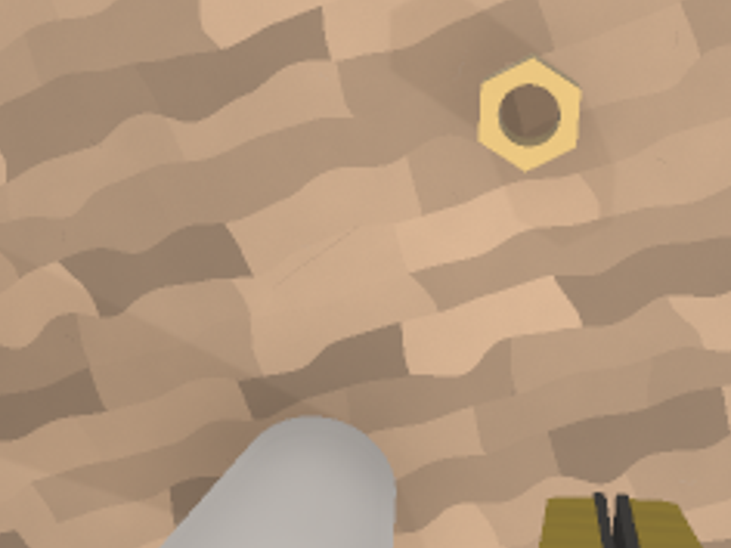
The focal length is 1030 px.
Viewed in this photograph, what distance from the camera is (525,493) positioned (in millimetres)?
313

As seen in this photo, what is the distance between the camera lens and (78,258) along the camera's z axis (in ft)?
1.025

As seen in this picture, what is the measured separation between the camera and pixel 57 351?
323 mm

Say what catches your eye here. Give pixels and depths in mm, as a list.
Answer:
- nut (534, 143): 270 mm

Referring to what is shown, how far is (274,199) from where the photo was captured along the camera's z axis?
29.7 centimetres

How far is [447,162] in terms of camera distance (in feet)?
0.937

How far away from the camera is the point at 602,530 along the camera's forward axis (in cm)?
9.1

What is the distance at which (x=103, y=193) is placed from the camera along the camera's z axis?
12.00 inches
